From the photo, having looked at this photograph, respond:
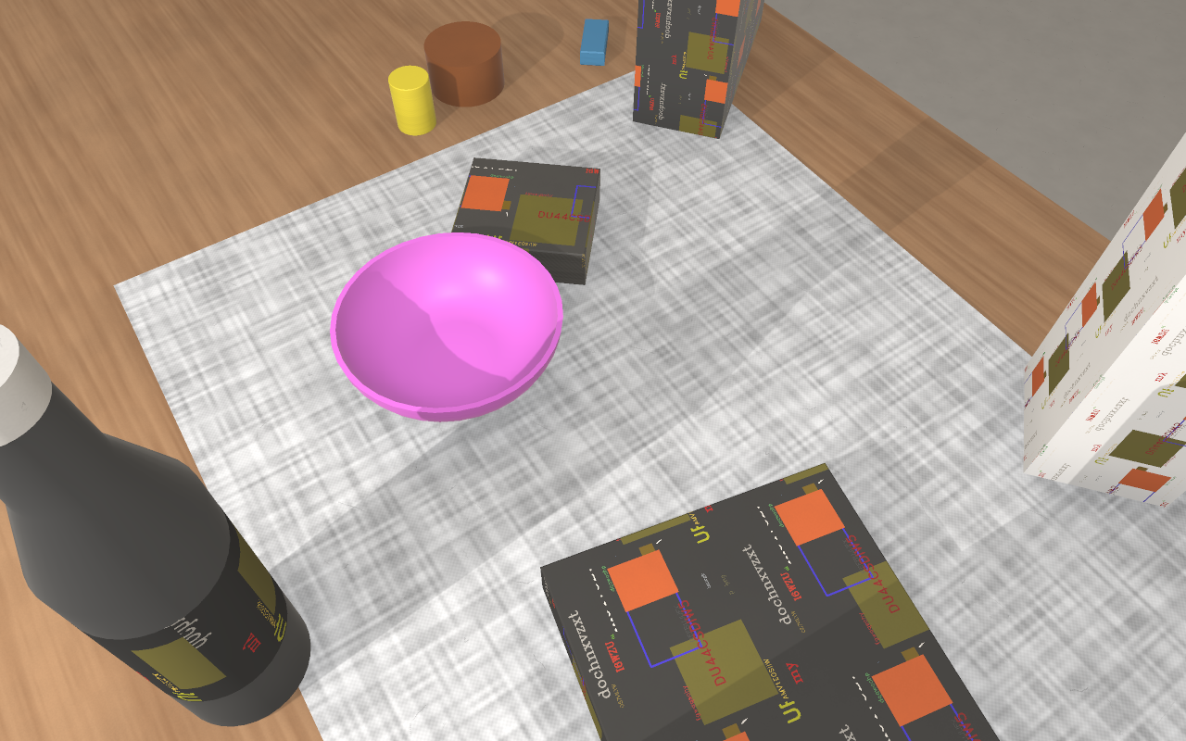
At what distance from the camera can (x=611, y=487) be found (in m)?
0.463

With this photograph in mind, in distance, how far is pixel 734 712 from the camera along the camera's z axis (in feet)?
1.219

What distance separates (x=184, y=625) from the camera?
0.307 m

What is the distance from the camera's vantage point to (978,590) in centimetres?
43.1

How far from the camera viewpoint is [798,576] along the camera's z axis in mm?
407

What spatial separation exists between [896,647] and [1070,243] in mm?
325

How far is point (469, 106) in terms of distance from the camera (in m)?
0.649

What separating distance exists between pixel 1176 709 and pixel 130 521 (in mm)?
438

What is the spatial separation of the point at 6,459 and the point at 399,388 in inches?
10.33

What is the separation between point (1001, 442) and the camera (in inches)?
18.90

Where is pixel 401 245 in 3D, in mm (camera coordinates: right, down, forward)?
(-111, -72, 510)

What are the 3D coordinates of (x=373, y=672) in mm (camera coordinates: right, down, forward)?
(-101, 139, 407)

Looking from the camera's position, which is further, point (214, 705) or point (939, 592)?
point (939, 592)

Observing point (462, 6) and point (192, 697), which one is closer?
point (192, 697)

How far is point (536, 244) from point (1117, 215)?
171.2 cm

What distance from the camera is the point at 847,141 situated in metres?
0.628

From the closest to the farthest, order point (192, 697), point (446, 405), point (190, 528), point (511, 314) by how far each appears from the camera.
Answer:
point (190, 528) → point (192, 697) → point (446, 405) → point (511, 314)

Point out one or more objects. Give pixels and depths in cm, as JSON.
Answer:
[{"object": "box", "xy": [535, 211], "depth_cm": 54.3}, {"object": "cylinder", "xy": [464, 63], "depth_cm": 62.3}]
